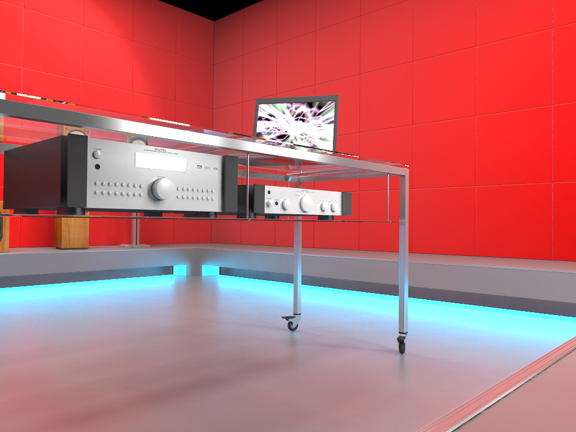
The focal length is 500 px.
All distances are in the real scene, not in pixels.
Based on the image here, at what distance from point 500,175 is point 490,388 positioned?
10.1 feet

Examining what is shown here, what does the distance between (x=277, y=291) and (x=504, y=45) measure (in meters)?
2.30

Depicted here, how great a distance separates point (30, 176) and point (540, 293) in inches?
93.0

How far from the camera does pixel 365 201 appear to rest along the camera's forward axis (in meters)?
4.19

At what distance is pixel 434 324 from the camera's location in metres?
2.36

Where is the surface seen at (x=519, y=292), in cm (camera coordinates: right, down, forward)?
(119, 40, 257)

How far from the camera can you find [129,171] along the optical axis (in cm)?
107

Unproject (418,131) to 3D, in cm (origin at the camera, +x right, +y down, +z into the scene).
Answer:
(101, -66, 386)

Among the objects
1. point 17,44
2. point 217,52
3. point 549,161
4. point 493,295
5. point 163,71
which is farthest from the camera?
point 217,52

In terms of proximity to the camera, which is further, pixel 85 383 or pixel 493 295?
pixel 493 295

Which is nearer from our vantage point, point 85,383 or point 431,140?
point 85,383

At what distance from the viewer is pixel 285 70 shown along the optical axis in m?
4.85

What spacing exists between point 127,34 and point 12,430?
4.46 meters

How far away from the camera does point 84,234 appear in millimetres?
3984

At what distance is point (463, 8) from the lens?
3.63 metres

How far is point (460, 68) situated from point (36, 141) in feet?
10.3

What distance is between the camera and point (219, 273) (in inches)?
179

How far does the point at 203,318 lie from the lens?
2.44 m

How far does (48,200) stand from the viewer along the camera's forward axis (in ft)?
3.34

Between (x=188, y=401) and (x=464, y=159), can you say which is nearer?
(x=188, y=401)

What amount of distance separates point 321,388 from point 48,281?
299 cm

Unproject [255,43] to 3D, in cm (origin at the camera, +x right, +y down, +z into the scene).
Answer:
(-34, -179, 516)

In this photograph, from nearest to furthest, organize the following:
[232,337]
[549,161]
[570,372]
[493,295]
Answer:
1. [570,372]
2. [232,337]
3. [493,295]
4. [549,161]
